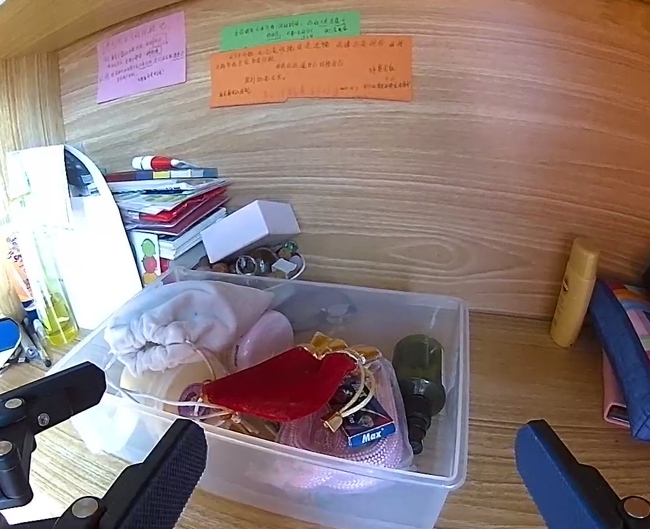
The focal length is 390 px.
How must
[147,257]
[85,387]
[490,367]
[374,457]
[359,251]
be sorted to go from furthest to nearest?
[359,251], [147,257], [490,367], [374,457], [85,387]

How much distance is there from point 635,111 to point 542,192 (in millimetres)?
131

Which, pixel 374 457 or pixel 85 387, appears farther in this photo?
pixel 374 457

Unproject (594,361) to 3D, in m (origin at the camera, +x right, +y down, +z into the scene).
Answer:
(0.253, 0.084, 0.298)

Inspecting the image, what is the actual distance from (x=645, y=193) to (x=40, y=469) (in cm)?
58.5

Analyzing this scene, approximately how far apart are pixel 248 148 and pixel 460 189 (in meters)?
0.217

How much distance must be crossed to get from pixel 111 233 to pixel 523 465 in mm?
354

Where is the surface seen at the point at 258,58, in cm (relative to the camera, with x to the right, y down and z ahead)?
(-7.0, -20.8, 35.3)

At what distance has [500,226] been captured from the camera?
0.352 metres

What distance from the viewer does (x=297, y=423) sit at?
0.620ft

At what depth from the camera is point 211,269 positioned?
366 mm

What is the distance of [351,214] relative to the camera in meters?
0.394

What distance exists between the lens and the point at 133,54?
382mm

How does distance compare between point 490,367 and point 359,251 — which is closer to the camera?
point 490,367

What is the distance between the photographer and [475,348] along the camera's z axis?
33.5 centimetres

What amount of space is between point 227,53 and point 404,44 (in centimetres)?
17.8

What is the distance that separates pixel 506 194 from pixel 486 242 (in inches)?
2.06

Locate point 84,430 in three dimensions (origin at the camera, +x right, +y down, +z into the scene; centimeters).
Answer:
(-17.9, 11.2, 22.8)

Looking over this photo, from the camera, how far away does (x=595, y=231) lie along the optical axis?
318 mm

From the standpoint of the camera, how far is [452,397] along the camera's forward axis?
22.1 centimetres

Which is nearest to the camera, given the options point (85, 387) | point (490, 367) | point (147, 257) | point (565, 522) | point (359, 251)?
point (565, 522)

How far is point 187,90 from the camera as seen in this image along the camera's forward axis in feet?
1.270

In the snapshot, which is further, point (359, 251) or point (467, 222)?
point (359, 251)
